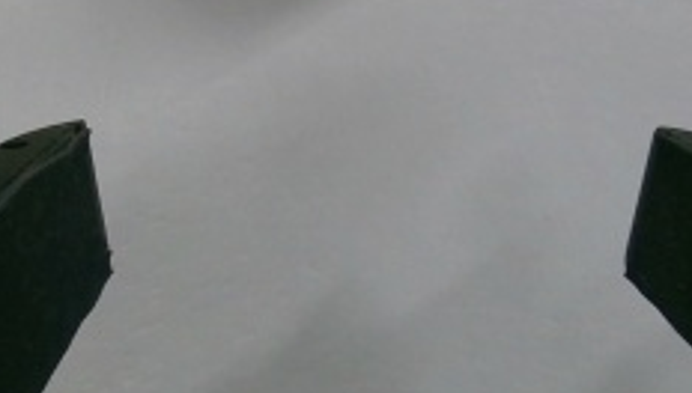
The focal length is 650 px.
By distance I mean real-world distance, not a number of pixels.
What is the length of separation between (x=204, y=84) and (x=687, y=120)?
12.7cm

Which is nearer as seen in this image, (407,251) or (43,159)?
(43,159)

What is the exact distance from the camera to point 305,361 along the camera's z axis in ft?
0.438

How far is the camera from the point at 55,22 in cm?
19.4

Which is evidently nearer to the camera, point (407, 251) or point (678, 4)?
point (407, 251)

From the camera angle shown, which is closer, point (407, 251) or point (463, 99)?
point (407, 251)

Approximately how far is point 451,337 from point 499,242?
0.026m

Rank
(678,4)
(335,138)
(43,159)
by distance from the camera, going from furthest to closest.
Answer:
1. (678,4)
2. (335,138)
3. (43,159)

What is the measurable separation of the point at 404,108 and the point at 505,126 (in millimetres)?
26

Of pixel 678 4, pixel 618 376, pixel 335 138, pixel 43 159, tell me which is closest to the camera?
pixel 43 159

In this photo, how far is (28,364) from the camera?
0.076 metres

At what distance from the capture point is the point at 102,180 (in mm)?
161

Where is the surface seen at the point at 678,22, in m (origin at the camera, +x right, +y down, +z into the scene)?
(0.094, -0.049, 0.186)

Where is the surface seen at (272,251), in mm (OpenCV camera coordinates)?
(-17, 13, 148)

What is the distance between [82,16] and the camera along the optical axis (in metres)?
0.195

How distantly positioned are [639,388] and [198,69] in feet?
0.442

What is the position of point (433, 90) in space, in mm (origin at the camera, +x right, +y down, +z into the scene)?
(23, -28, 174)

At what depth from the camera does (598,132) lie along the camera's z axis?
6.51 inches

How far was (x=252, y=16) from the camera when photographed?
0.192 meters

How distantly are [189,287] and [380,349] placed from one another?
4.5 cm

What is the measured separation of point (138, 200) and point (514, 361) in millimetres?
95

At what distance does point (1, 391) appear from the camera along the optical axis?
0.231ft

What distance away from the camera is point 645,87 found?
17.3 cm
